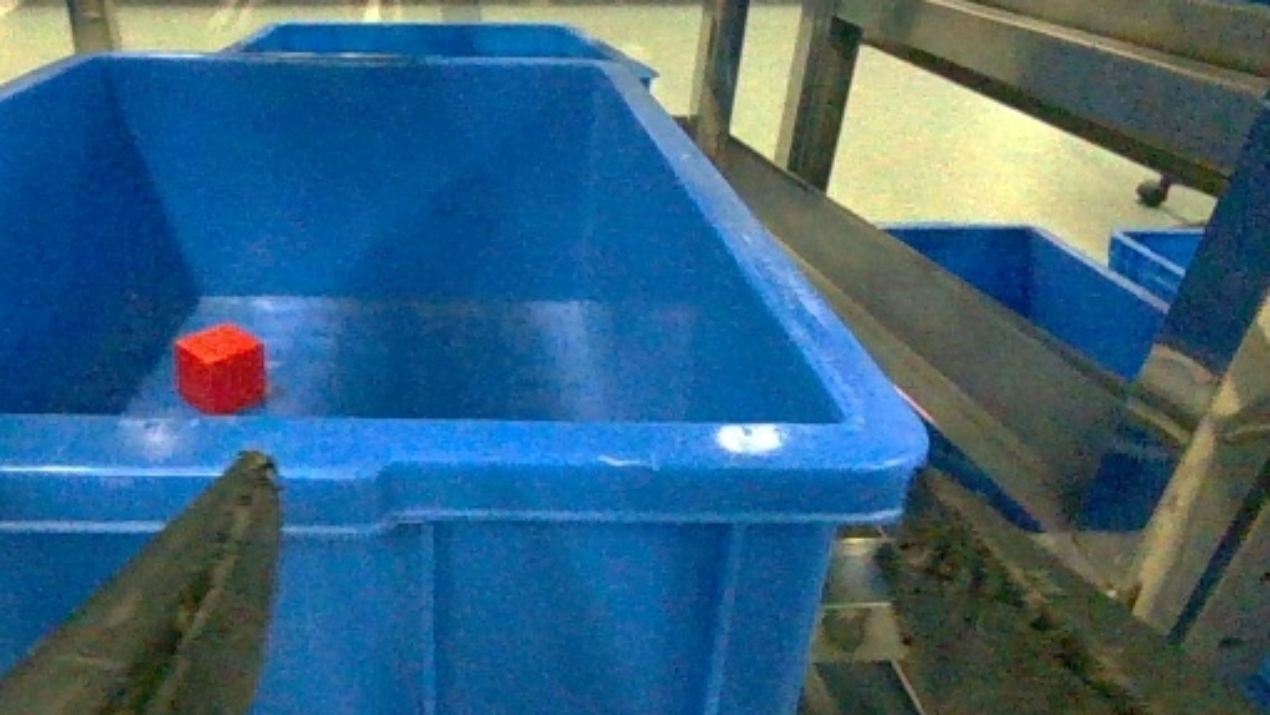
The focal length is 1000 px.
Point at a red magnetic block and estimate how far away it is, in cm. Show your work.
Position in the image: (220, 364)
Opposite edges: (178, 368), (265, 368)
Size in the image = 265 − 178 = 87 px
Real size ≈ 4.7 cm
Depth = focal length × real size / size in the image = 1000 × 4.7 / 87 = 54.0 cm
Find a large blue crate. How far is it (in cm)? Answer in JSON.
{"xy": [499, 564], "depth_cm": 21.8}
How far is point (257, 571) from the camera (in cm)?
9.0
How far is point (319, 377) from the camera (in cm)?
59.4
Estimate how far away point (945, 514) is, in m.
0.089
